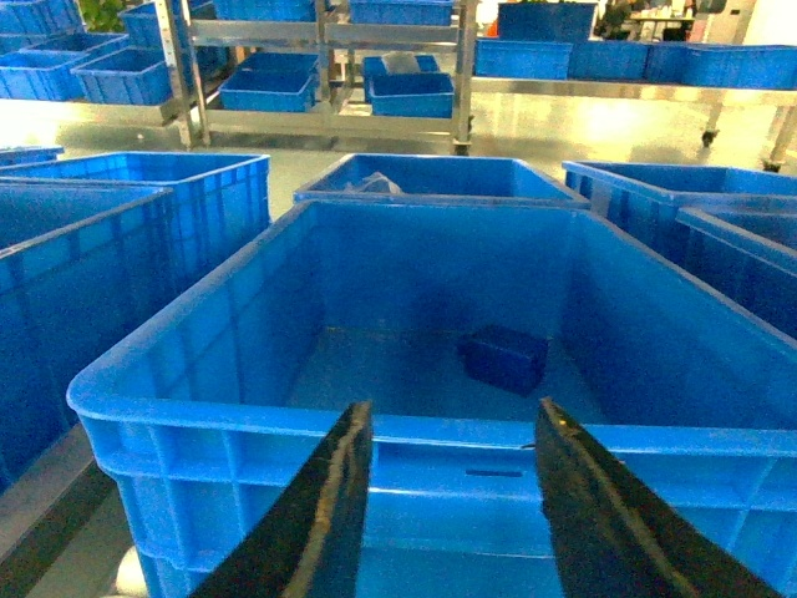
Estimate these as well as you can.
Which is in closer range of the fingertips, the small dark blue block or the big blue bin?
1) the small dark blue block 2) the big blue bin
2) the big blue bin
